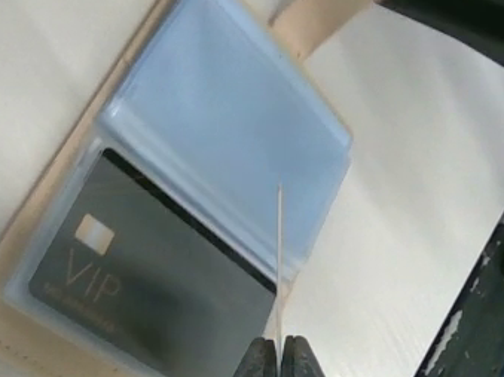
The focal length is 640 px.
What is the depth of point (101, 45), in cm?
20.7
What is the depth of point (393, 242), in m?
0.31
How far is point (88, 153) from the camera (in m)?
0.20
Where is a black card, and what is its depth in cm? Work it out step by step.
Pixel: (140, 275)
Edge pixels: (119, 348), (194, 220)
Apparent span = sqrt((194 - 119)^2 + (348 - 220)^2) = 148 px
Actual span: about 5.0 cm
Depth = focal length * actual span / apparent span = 640 * 5.0 / 148 = 21.6 cm
